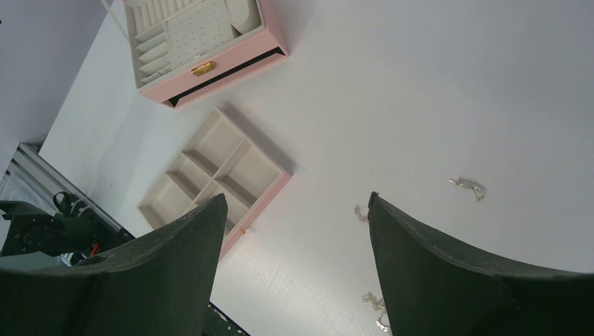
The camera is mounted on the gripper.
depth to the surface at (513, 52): 37 centimeters
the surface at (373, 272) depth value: 39 centimeters
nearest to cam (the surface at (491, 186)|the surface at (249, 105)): The surface at (491, 186)
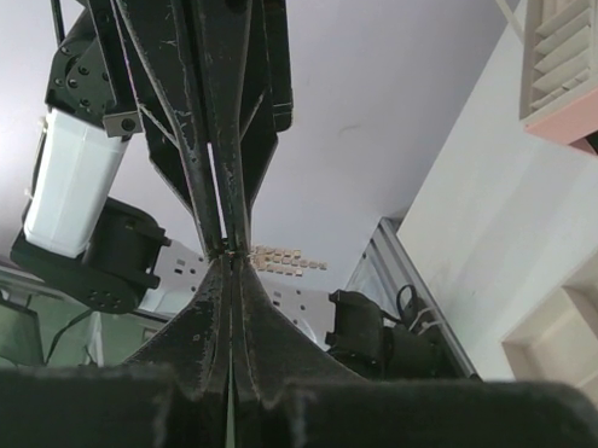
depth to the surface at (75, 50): 29 centimeters
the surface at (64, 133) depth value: 37 centimeters
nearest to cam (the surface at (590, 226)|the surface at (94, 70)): The surface at (94, 70)
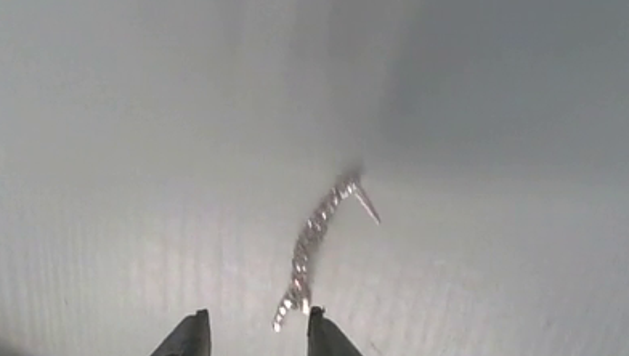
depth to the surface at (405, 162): 17 centimeters
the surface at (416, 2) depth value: 16 centimeters
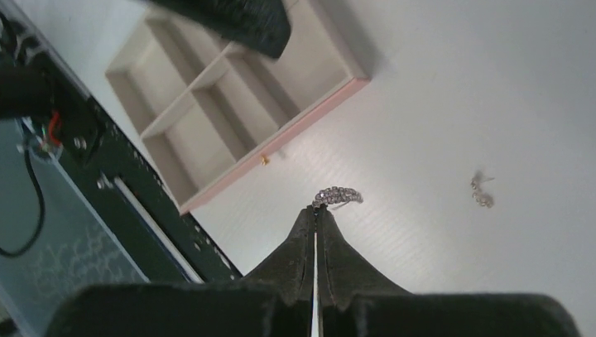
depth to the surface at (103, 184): 45 centimeters
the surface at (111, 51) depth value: 40 centimeters
